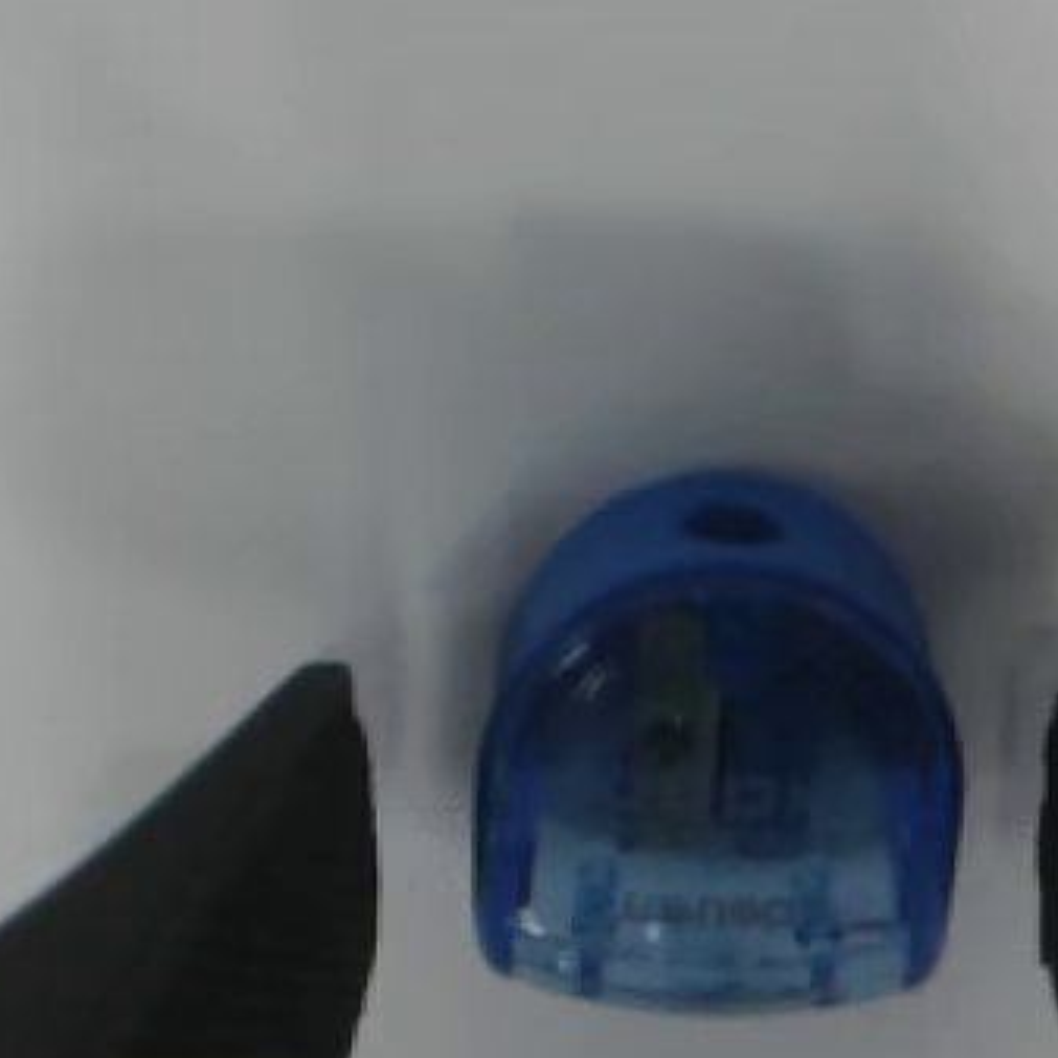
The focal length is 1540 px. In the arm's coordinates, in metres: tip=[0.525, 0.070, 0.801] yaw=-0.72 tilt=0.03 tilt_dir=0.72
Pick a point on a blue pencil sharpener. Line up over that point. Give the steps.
Blue pencil sharpener: pixel (720, 814)
Going straight down, the gripper lands at: (701, 704)
Offset right in the image ~ 0.000 m
Offset up in the image ~ -0.004 m
Image right, in the arm's axes = (cos(yaw), sin(yaw)) = (cos(-0.72), sin(-0.72)) = (0.752, -0.659)
Image up, in the arm's axes = (-sin(yaw), cos(yaw)) = (0.659, 0.752)
Move = offset right * image right + offset up * image up = 0.000 * (0.752, -0.659) + (-0.004) * (0.659, 0.752) = (-0.003, -0.003) m
Goal = tip + move = (0.525, 0.070) + (-0.003, -0.003) = (0.522, 0.067) m
Distance to move = sqrt((-0.003)**2 + (-0.003)**2) = 0.004 m
Lined up already (within 0.02 m)? 0.004 < 0.02, so yes
